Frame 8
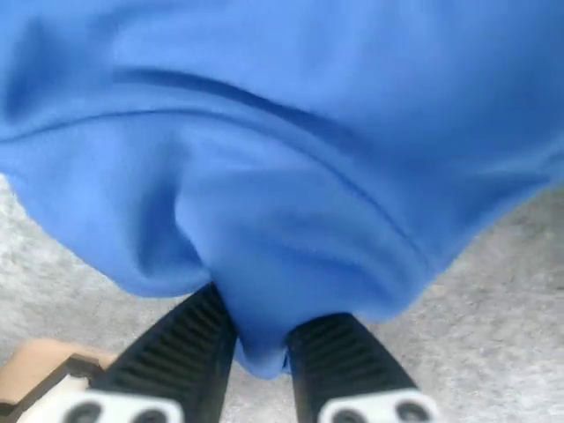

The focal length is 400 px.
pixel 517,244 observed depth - 139 millimeters
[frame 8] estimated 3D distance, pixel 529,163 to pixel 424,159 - 30 millimeters
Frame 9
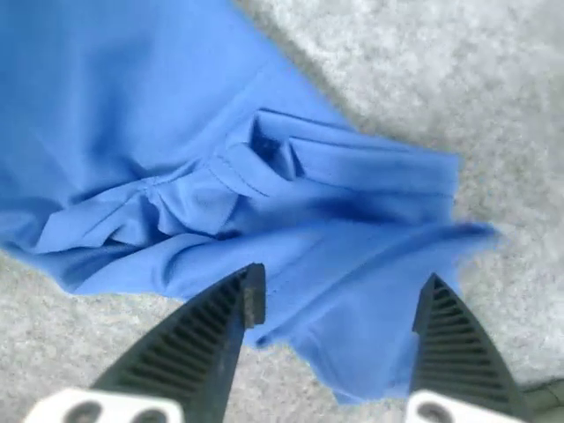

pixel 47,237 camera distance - 168 millimeters
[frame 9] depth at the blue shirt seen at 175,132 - 160 millimeters
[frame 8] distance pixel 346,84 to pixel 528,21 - 48 millimeters
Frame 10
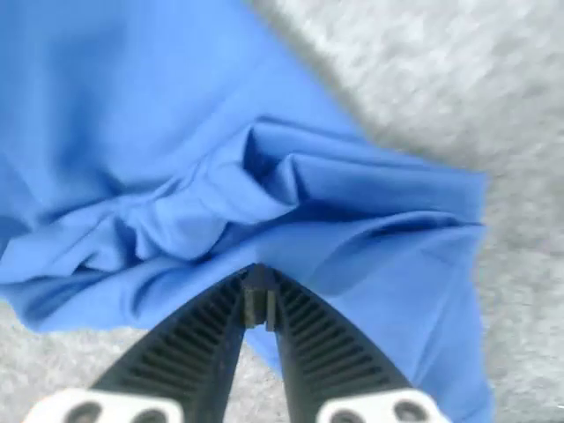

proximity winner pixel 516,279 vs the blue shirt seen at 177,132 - The blue shirt seen at 177,132
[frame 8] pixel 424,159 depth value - 121 millimeters
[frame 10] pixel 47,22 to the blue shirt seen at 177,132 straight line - 46 millimeters
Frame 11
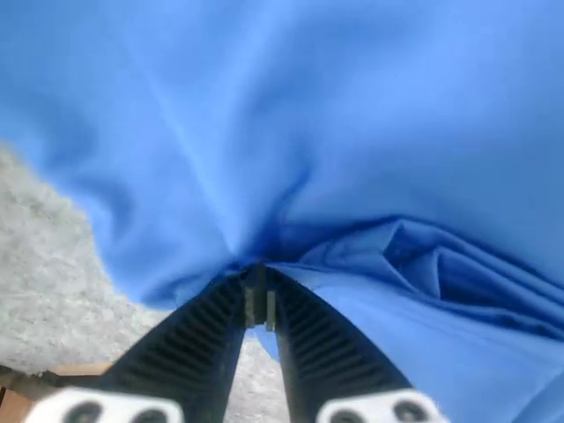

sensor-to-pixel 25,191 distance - 146 millimeters
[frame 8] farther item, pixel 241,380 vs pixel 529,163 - Pixel 241,380
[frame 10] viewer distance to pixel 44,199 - 137 millimeters
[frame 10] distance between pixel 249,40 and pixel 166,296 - 92 millimeters
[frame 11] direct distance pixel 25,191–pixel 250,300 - 96 millimeters
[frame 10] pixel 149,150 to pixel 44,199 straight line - 40 millimeters
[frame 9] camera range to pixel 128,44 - 144 millimeters
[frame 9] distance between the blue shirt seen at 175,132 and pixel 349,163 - 71 millimeters
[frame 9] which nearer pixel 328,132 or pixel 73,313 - Pixel 328,132
